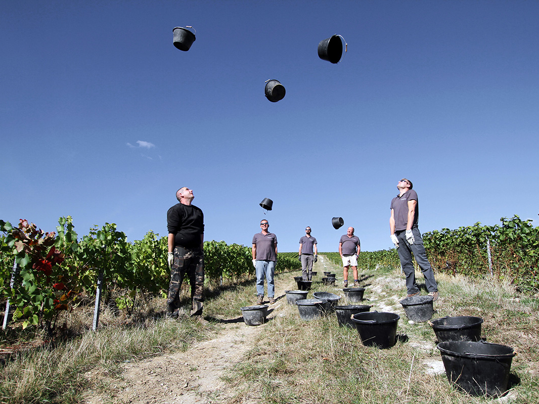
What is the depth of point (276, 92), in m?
4.238
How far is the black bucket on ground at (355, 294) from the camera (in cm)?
564.1
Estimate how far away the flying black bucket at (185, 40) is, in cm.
405.5
